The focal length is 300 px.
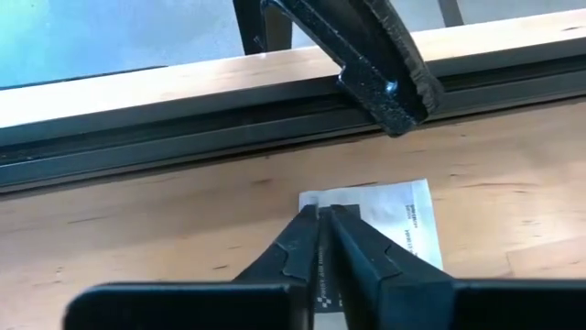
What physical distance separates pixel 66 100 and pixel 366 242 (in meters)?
0.12

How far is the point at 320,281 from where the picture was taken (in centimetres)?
10.1

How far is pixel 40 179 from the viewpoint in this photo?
97 mm

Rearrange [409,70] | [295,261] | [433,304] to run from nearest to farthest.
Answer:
[433,304] < [295,261] < [409,70]

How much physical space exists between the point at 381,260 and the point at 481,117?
0.08 metres

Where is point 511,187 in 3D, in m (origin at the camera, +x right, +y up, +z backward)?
(0.079, -0.008, -0.109)

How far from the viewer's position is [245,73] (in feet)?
0.40

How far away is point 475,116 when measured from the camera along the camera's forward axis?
0.11 m

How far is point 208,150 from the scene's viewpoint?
10.1 centimetres

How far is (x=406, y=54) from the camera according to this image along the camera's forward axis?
0.09m

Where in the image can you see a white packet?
(395, 232)

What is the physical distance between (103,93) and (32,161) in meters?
0.04

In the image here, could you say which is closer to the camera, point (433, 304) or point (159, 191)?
point (433, 304)

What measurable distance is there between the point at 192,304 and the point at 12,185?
102 millimetres

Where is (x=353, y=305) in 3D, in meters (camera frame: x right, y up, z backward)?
(0.015, -0.036, -0.076)

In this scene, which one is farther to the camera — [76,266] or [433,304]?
[76,266]

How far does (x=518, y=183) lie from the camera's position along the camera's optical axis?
109mm

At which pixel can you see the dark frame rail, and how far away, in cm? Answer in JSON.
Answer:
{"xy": [183, 128], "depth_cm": 10.0}

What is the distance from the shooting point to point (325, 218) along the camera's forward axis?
10.3 cm
